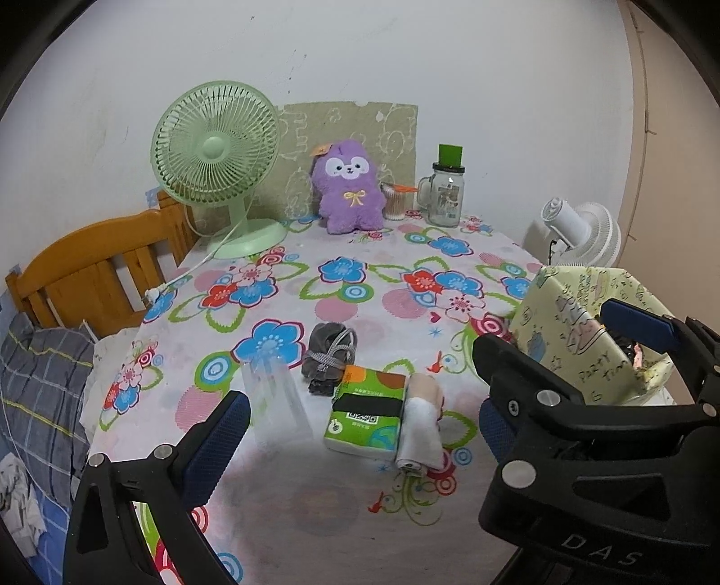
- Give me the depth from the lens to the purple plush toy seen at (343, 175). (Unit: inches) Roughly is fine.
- 20 in
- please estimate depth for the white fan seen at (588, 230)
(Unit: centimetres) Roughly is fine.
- 61 cm
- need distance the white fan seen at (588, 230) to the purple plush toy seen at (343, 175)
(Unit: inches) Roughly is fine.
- 29 in
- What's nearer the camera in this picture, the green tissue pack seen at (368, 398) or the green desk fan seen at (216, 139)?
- the green tissue pack
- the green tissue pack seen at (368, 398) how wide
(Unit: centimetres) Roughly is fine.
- 5 cm
